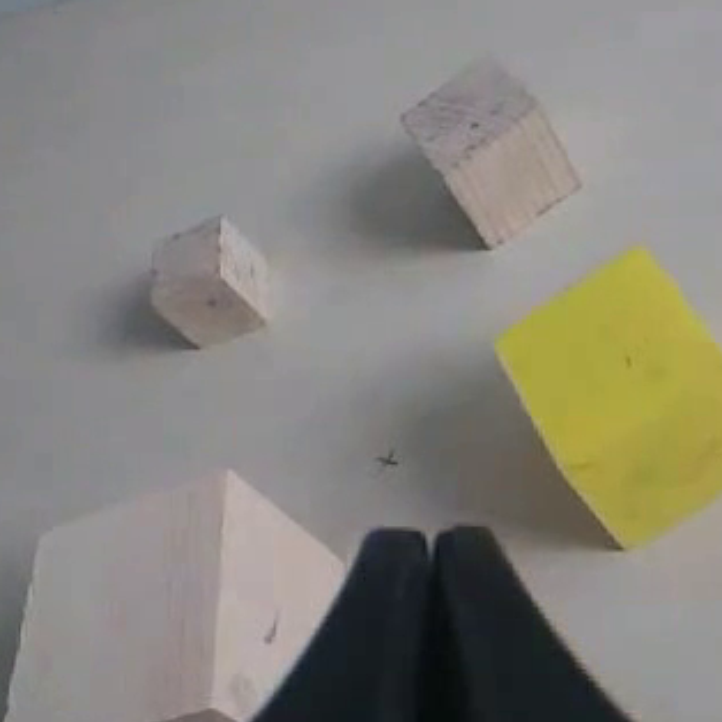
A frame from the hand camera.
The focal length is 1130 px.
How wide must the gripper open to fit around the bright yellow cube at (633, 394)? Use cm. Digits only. 6.0
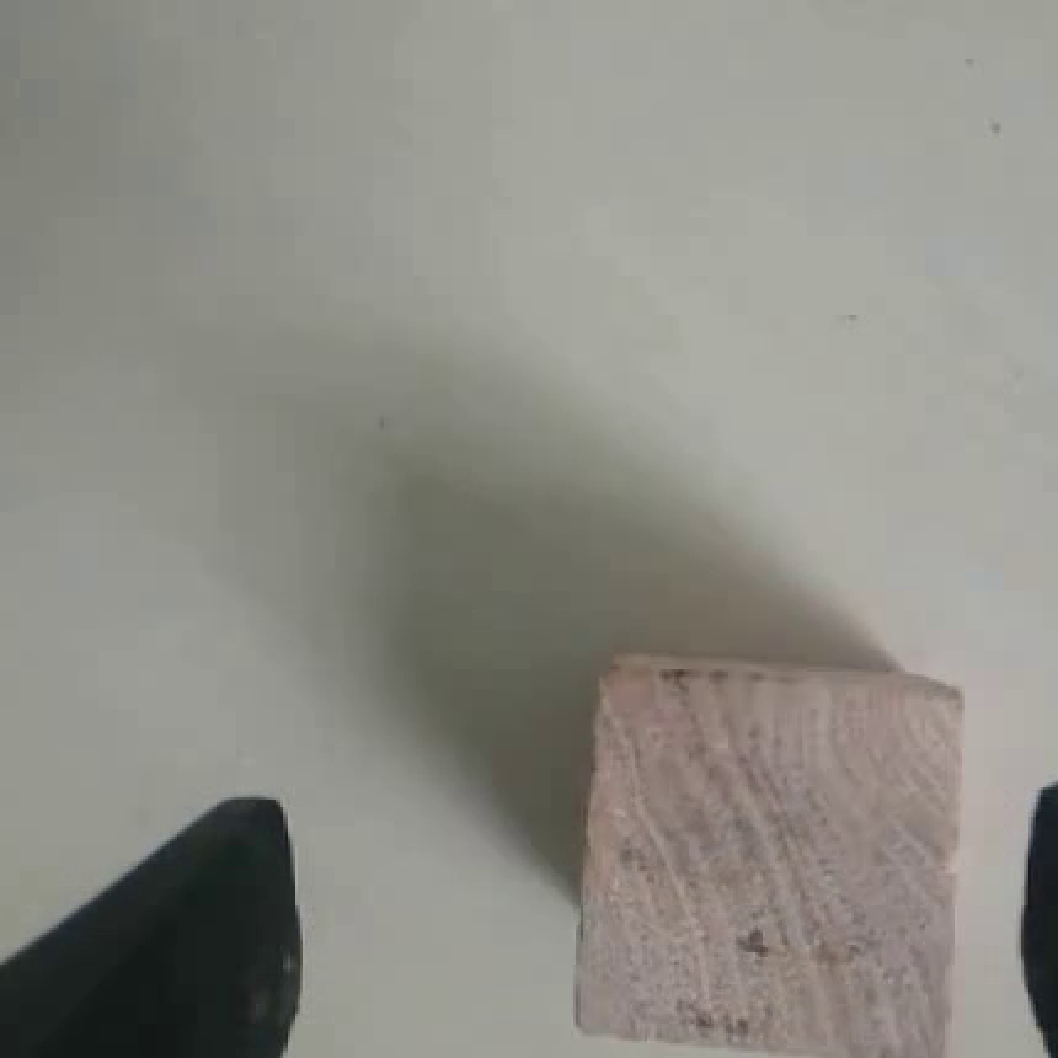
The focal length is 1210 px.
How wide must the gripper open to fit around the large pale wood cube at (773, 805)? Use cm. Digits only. 4.8
